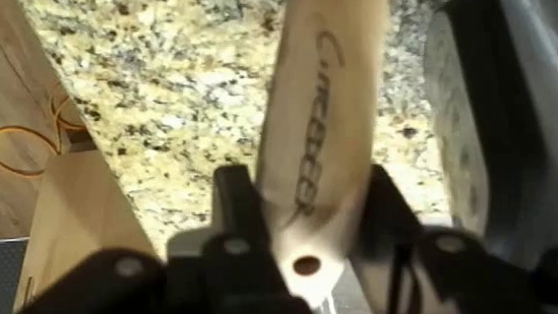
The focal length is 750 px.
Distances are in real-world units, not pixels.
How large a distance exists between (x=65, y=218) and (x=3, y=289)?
3.323 feet

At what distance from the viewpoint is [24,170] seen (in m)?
1.908

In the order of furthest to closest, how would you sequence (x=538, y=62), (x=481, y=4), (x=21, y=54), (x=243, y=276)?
(x=21, y=54) → (x=481, y=4) → (x=538, y=62) → (x=243, y=276)

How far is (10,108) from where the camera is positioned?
1.712 metres

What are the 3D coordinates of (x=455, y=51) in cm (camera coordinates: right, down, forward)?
(6.1, -3.8, 27.5)

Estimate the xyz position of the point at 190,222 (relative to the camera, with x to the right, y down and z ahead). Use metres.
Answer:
(-0.063, 0.046, 0.526)

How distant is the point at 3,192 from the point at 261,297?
2.029 metres

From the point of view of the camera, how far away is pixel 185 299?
0.396 feet

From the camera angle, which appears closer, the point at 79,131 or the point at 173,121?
the point at 173,121

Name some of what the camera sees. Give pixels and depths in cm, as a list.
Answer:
- light handle (335, 4): 14.8 cm

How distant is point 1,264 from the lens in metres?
2.289

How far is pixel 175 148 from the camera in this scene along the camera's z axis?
0.460 m

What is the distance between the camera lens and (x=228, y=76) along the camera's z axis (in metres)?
0.411

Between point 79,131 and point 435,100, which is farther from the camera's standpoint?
point 79,131

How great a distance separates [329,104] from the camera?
148 millimetres

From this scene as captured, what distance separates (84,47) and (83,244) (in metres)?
1.194

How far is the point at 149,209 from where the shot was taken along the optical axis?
0.515m

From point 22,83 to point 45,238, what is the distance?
0.366 metres
